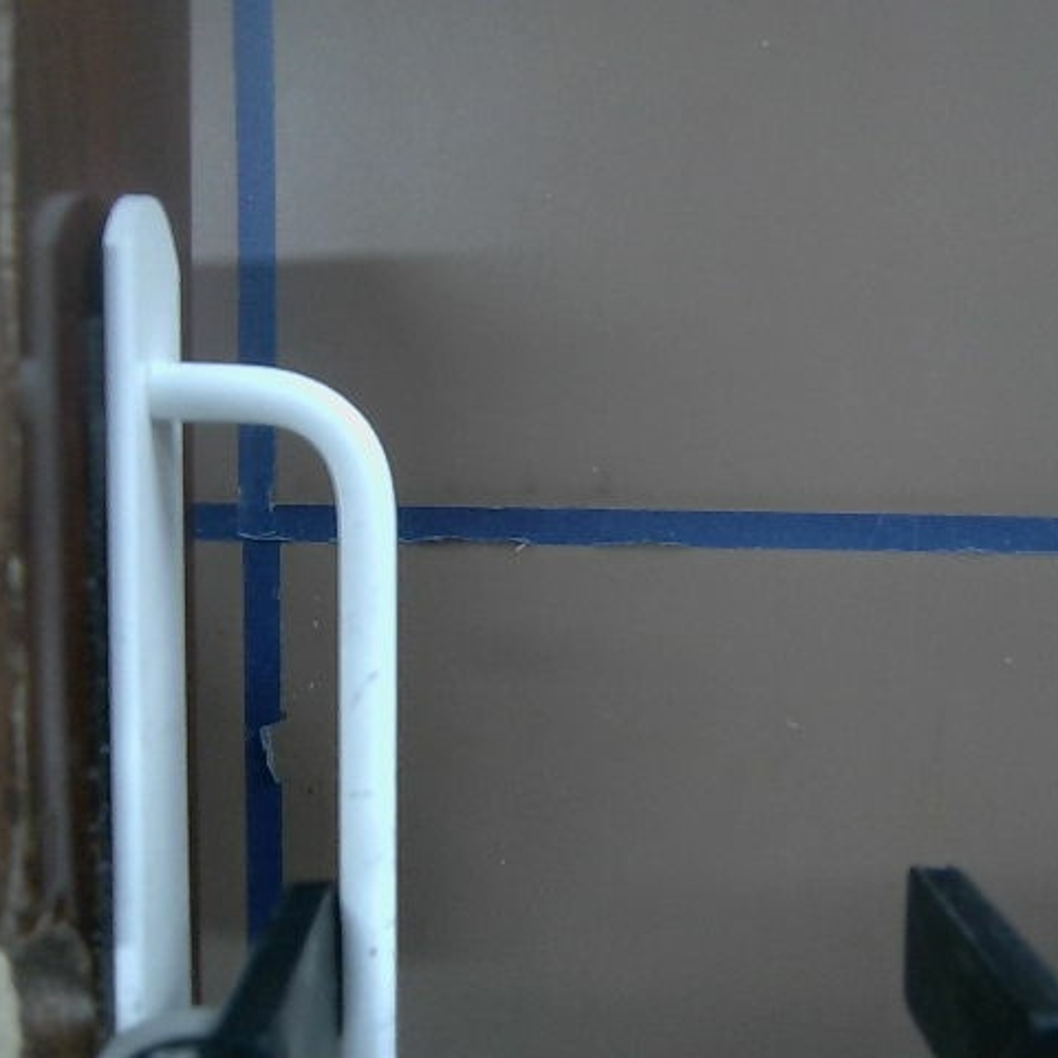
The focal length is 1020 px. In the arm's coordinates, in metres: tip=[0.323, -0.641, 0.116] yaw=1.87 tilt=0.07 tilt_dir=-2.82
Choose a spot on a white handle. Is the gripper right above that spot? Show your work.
White handle: pixel (159, 395)
Going straight down, the gripper lands at: (592, 738)
Offset right in the image ≈ -0.066 m
Offset up in the image ≈ 0.079 m
Image right, in the arm's axes = (cos(yaw), sin(yaw)) = (cos(1.87), sin(1.87)) = (-0.295, 0.956)
Image up, in the arm's axes = (-sin(yaw), cos(yaw)) = (-0.956, -0.295)
Move = offset right × image right + offset up × image up = -0.066 × (-0.295, 0.956) + 0.079 × (-0.956, -0.295) = (-0.056, -0.086) m
New position = tip + move = (0.323, -0.641) + (-0.056, -0.086) = (0.267, -0.727) m
Distance to move = √((-0.056)² + (-0.086)²) = 0.103 m
Lined up (within 0.02 m)? 0.103 ≥ 0.02, so no
